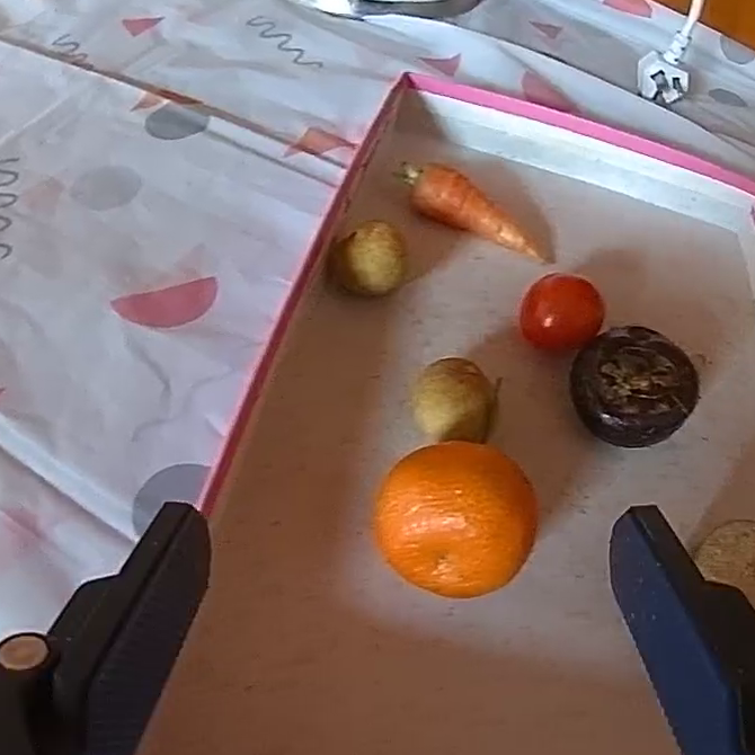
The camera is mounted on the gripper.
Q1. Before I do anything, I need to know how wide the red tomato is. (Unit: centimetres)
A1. 2.9

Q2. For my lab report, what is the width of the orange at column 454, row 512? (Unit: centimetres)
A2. 3.9

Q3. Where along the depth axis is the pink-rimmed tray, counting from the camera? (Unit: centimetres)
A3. 15.1

